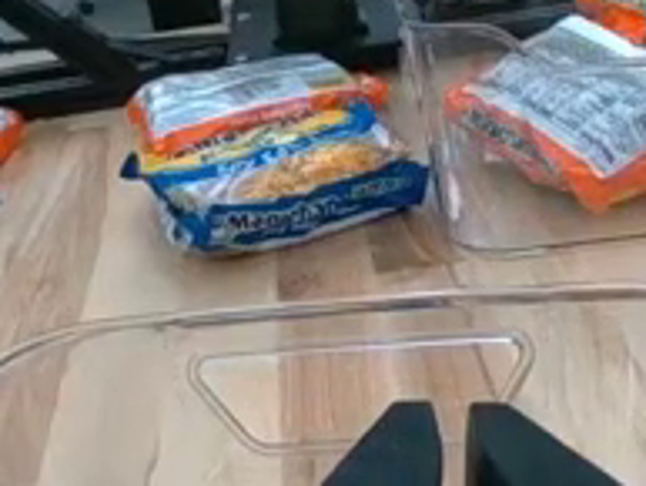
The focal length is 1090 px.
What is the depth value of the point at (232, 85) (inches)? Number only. 23.5
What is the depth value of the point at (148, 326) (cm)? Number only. 48.9
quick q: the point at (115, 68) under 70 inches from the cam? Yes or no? Yes
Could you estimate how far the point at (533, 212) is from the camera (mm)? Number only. 522
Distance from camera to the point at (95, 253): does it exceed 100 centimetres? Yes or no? No
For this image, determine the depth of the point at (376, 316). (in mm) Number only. 464
